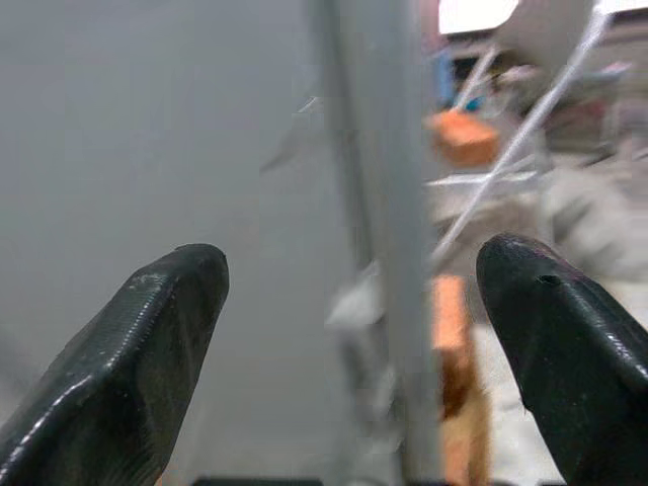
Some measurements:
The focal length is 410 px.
How far away from the viewer does the point at (165, 348) sit (inches)? Round it.

3 inches

How far away from the viewer does the point at (240, 180) sit (inches)? Round it.

10 inches

How far away from the viewer does the point at (370, 227) sit (inches)? Round it.

10 inches

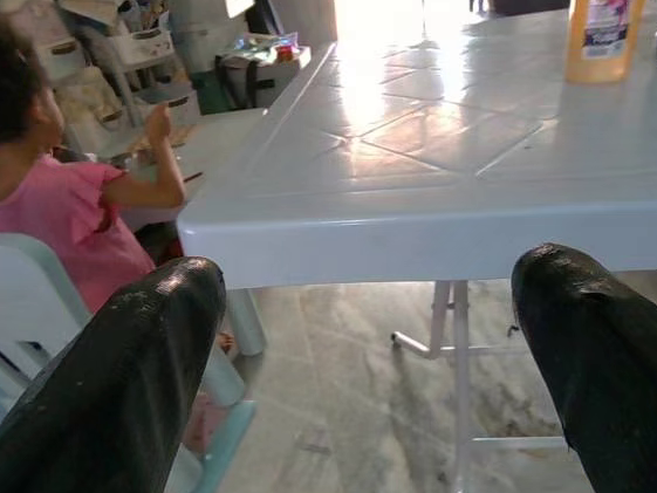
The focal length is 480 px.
How far away from the viewer does the point at (383, 470) sit (inches)? Round it.

38 inches

How far away from the viewer does the point at (403, 205) sit (inches)? Round it.

10 inches

How far away from the viewer does the point at (34, 214) sit (inches)? Round it.

33 inches

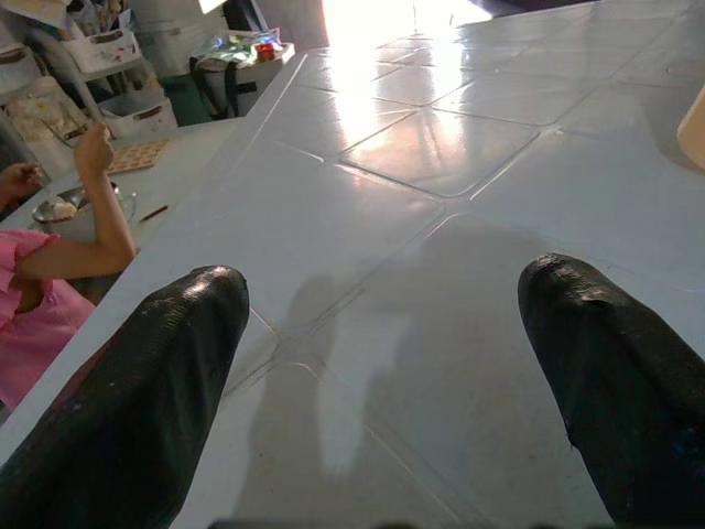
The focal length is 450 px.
How far away from the viewer does the point at (534, 135) sit (inches)? Round it.

11 inches

How far away from the viewer does the point at (277, 238) sit (inches)? Round it.

9 inches

How far away from the viewer does the point at (398, 246) sit (inches)? Round it.

8 inches

